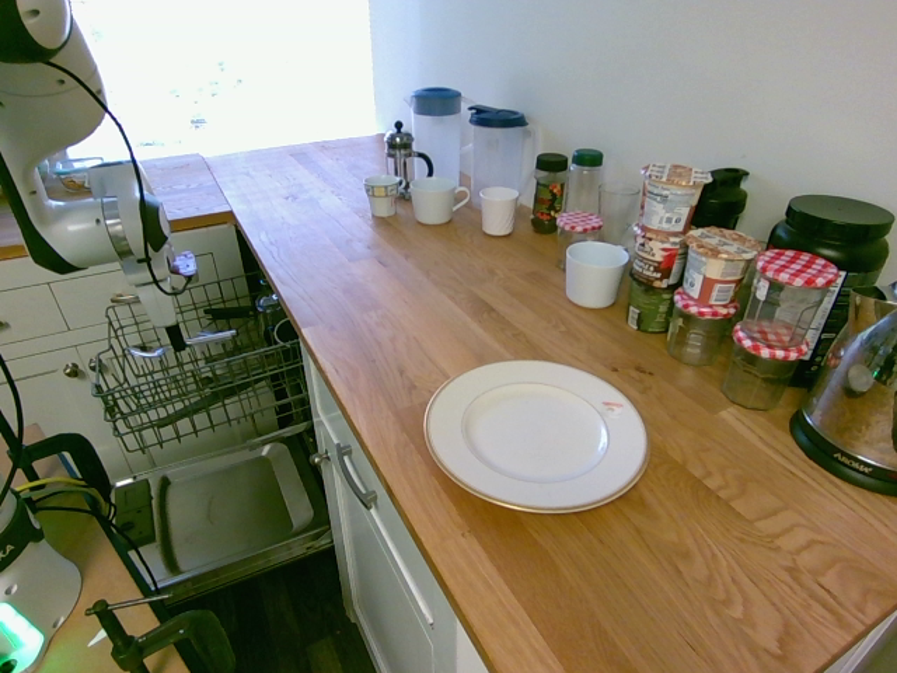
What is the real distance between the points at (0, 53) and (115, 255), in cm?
37.4
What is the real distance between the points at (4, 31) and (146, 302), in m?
0.495
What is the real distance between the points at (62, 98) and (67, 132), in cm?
4.5
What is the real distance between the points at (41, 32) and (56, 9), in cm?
2.9
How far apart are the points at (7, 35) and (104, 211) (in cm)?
36.0
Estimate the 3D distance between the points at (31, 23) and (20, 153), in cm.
24.5
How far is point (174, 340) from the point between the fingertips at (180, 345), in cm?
2.6
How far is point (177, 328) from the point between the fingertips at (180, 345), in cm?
4.9
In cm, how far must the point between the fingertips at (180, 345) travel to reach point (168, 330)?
5.1
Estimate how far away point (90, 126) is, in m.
0.652
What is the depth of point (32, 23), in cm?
46.4
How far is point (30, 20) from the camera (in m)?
0.461
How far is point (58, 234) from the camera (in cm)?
76.2
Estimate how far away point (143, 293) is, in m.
0.883
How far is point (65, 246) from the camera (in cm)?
77.0
